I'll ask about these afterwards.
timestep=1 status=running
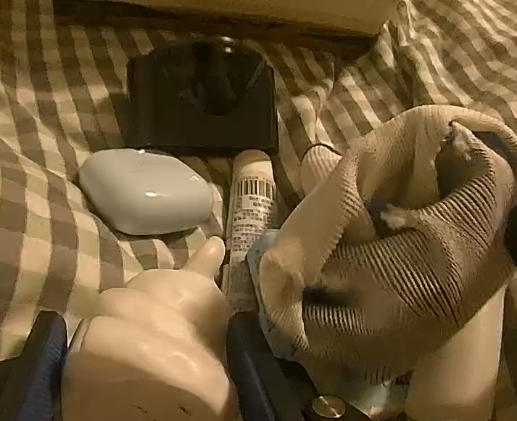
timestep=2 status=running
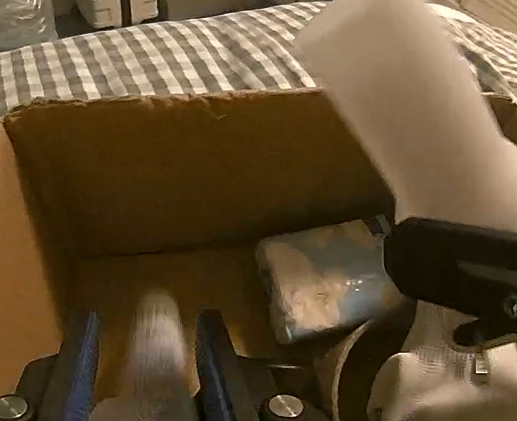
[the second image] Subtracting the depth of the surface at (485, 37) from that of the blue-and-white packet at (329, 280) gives -10.6 inches.
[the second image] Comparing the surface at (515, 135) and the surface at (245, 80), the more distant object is the surface at (245, 80).
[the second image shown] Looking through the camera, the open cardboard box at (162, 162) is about 6.4 inches away.
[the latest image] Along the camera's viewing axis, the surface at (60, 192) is 6.3 inches out.
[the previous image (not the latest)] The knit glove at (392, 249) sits 3.8 inches from the camera.
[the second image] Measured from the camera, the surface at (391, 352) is 8.3 inches away.
